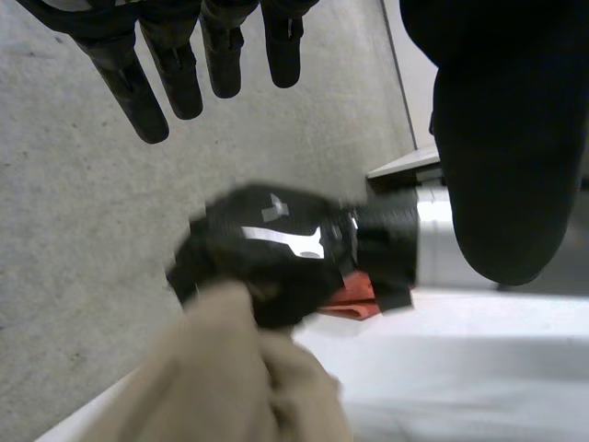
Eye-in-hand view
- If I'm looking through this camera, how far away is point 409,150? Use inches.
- Roughly 99.3 inches.
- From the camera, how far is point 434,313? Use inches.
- Point 434,313 sits about 20.8 inches away.
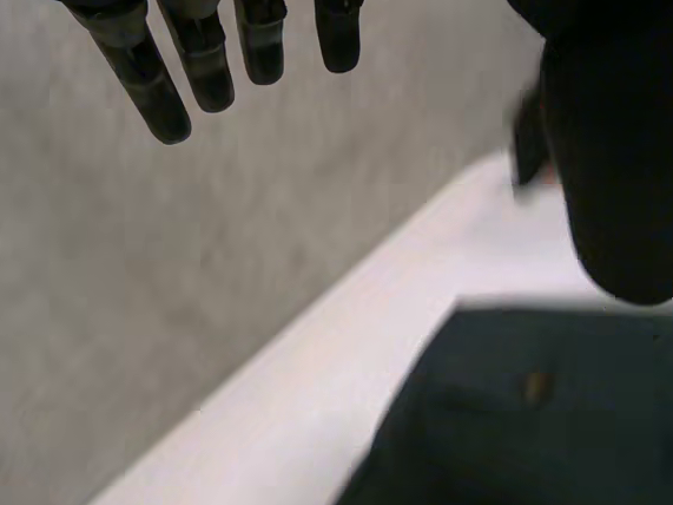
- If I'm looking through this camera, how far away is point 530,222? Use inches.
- Roughly 21.2 inches.
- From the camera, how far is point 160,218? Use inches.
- Point 160,218 sits about 23.5 inches away.
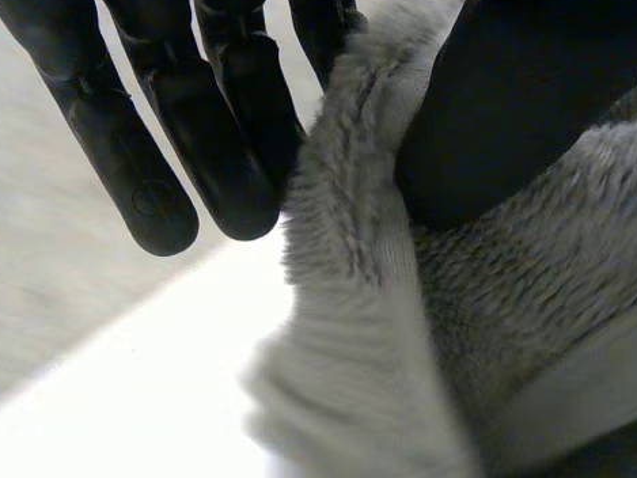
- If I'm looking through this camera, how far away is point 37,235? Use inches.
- Roughly 22.7 inches.
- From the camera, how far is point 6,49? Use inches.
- Point 6,49 sits about 22.8 inches away.
